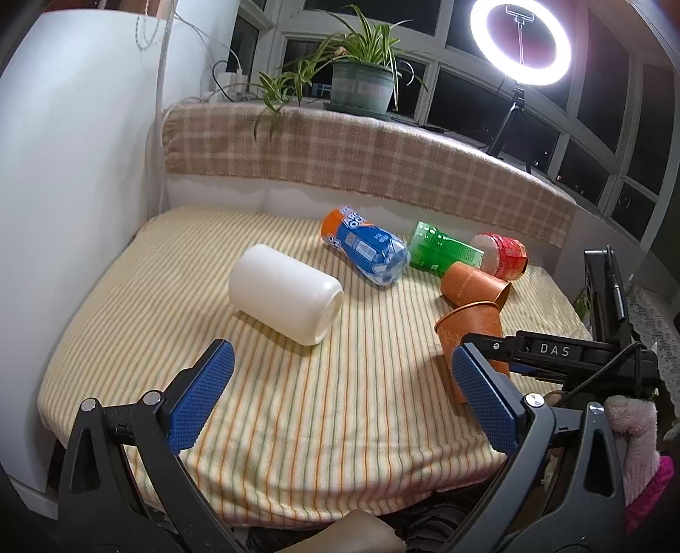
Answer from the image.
The point at [250, 72] is more remote from the camera than the point at [359, 295] by 0.49 m.
The z-distance from the camera to the point at [286, 385] is 0.21 m.
The camera's distance to the point at [371, 87] comes out to 0.42 m.
The point at [403, 274] has a depth from the camera of 0.39 m.
The estimated depth of the point at [183, 268] from the camera is 0.31 m.
Relative to the camera, the point at [341, 77] sits at a depth of 0.42 m.
The point at [371, 87] and the point at [403, 274] are 0.37 m apart.
